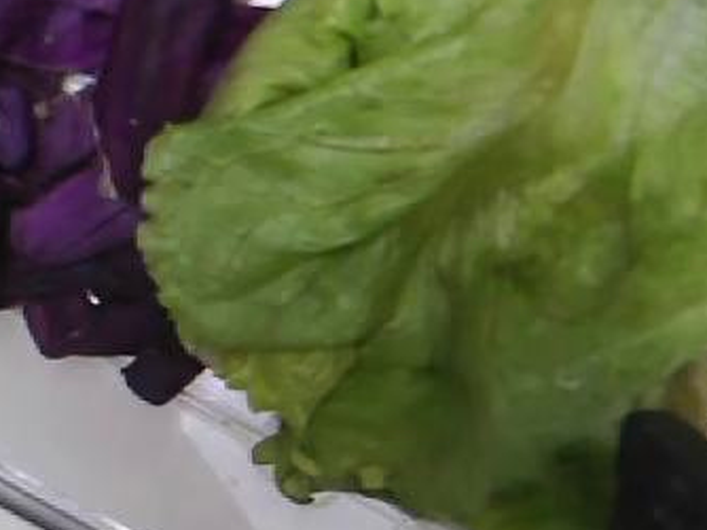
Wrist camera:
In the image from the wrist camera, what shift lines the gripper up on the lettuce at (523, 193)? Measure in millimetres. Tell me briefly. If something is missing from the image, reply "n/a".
Shift it 43 millimeters to the right and 17 millimeters up.
